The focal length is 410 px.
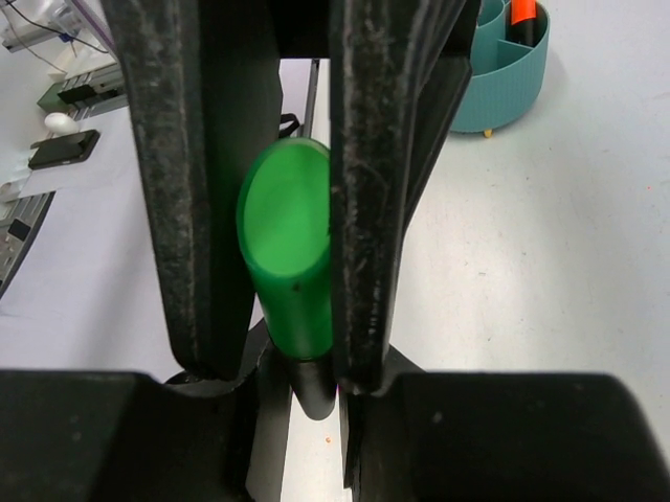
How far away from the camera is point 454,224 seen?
0.44m

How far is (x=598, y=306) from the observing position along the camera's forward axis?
0.35 meters

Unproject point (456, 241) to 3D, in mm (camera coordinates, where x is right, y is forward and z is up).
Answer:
(128, 433, 17)

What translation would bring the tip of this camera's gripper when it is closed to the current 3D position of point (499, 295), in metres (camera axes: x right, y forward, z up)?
(0.163, 0.239, -0.020)

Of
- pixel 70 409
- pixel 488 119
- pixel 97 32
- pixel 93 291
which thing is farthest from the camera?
pixel 97 32

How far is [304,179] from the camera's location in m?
0.06

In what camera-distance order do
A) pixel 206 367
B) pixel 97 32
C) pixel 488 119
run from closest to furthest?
pixel 206 367 < pixel 488 119 < pixel 97 32

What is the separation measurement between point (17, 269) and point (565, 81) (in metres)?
0.86

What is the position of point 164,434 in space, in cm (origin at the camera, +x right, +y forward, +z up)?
(-1.6, 3.8, -1.7)

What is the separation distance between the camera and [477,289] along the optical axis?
398 millimetres

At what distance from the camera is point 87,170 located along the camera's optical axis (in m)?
0.75

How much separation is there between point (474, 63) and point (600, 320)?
291 millimetres

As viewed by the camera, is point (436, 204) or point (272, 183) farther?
point (436, 204)

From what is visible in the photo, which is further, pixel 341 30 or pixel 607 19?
pixel 607 19

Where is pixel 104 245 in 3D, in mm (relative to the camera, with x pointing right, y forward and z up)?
(-356, 627, 18)

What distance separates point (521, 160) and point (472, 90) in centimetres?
9.8

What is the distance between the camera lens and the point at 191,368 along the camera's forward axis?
0.06 m

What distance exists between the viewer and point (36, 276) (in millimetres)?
642

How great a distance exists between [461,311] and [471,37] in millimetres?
327

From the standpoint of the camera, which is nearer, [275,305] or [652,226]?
[275,305]

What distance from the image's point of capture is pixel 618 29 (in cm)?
51.2

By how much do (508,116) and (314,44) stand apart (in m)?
0.43

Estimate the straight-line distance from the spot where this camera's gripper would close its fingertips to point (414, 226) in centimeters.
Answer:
32.9

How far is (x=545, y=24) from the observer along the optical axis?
0.43m

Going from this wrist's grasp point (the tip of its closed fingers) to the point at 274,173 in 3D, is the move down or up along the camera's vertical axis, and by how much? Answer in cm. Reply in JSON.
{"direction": "up", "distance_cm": 2.9}

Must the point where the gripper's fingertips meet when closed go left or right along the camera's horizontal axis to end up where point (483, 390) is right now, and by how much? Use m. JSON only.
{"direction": "right", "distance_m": 0.018}

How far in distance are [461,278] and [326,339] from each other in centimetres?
35.4
